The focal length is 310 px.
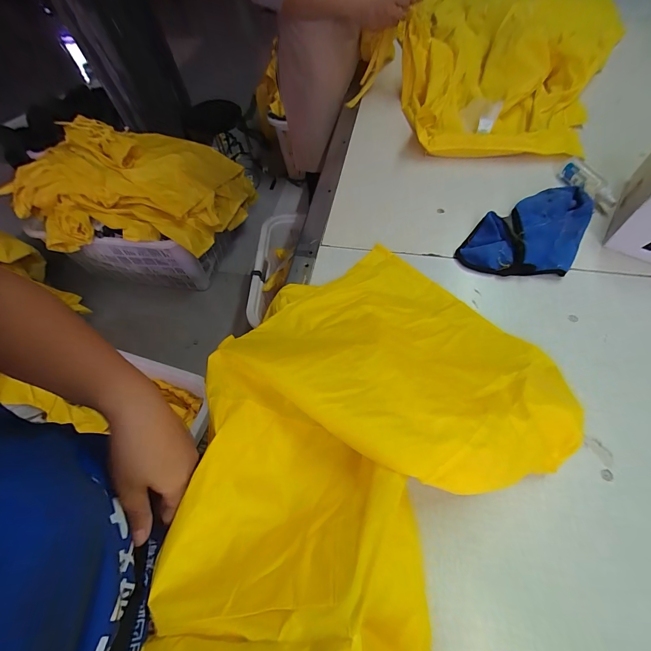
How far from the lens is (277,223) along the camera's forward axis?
4.397 ft

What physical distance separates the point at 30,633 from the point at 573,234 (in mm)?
835

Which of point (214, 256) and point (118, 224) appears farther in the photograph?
point (214, 256)

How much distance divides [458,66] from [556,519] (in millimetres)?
1261

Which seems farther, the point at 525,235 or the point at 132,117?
the point at 132,117

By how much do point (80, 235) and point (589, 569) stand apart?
1736 millimetres

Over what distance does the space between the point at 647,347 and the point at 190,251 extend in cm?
142.1

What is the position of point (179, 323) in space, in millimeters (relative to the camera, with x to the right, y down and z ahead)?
(-744, -9, 1598)

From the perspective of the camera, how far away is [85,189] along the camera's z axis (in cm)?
122.4

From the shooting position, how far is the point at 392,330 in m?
0.486

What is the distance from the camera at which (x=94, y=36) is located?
134.6cm

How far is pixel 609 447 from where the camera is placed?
1.398 ft

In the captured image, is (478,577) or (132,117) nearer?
(478,577)

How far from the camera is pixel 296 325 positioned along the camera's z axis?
499 millimetres

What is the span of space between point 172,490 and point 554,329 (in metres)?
0.588

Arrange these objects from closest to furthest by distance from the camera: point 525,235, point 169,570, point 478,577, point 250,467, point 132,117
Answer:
point 169,570 → point 250,467 → point 478,577 → point 525,235 → point 132,117

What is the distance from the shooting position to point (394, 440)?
305mm

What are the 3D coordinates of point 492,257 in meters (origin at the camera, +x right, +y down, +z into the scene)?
(0.315, -0.128, 0.591)

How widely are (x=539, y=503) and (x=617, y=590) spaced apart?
105mm

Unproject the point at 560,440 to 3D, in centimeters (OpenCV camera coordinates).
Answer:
(28.2, 13.8, 37.5)

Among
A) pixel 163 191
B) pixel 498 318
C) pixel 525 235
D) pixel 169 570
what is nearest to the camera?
pixel 169 570

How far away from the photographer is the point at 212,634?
228 millimetres

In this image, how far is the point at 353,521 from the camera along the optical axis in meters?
0.272
